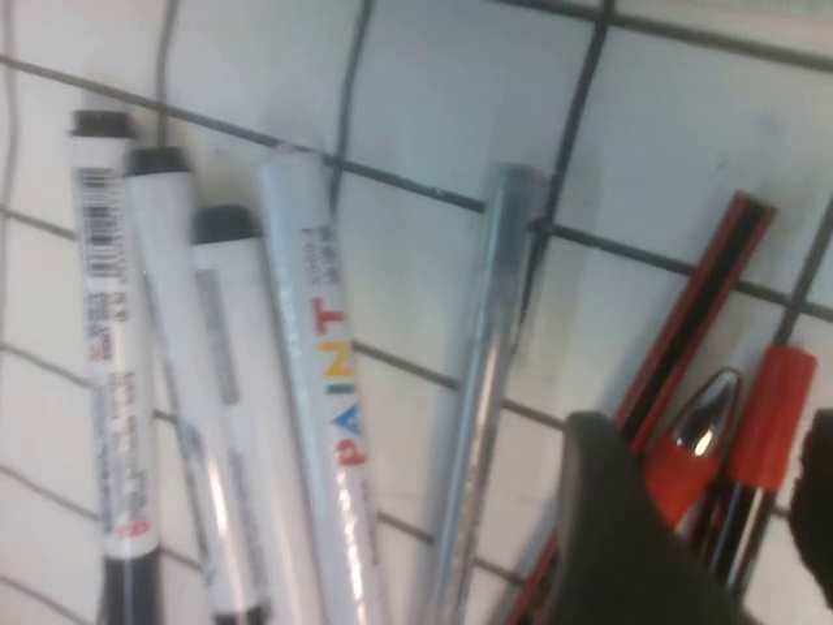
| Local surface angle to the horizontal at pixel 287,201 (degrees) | 13 degrees |
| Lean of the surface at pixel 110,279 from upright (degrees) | 72 degrees |
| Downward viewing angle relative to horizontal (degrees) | 64 degrees |
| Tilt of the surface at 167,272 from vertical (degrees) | 78 degrees |
